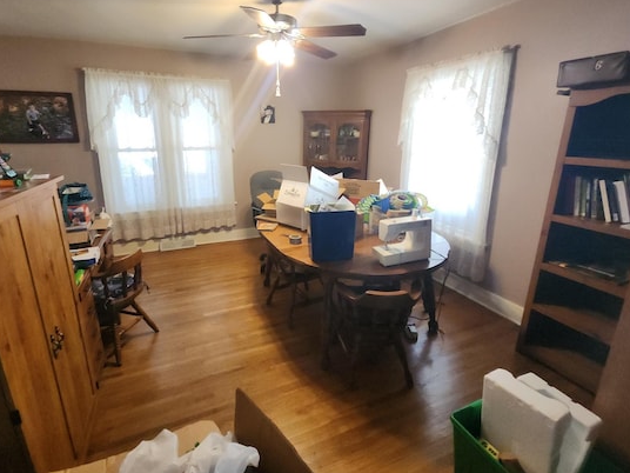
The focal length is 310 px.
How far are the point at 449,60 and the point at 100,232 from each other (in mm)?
3308

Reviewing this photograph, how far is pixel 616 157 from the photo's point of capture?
6.31 ft

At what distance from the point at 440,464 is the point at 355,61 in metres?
4.28

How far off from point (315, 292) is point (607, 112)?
2.44 m

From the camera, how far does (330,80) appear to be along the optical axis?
171 inches

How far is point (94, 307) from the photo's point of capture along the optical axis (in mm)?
1864

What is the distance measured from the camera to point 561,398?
124 centimetres

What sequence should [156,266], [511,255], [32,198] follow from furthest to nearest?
[156,266], [511,255], [32,198]

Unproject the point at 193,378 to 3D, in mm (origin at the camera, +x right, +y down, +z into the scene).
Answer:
(-783, 897, 1986)

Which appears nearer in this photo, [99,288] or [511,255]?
[99,288]

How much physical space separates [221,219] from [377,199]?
2.60m

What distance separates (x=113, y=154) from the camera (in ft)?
11.1

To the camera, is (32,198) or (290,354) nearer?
(32,198)

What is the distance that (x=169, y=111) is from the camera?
3504 mm

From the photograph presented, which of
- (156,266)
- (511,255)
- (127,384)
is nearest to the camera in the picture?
(127,384)

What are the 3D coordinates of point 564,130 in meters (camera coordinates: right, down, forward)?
(1.48, -0.64, 1.92)

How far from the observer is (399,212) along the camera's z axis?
2133 mm

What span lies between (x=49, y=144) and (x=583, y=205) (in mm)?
4710

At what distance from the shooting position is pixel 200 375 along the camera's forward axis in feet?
6.58

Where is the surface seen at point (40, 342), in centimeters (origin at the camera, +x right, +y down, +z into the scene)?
(-102, 39, 111)

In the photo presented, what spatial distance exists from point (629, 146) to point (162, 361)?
320cm

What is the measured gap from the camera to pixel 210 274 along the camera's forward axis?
3352 mm

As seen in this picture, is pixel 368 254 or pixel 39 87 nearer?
pixel 368 254
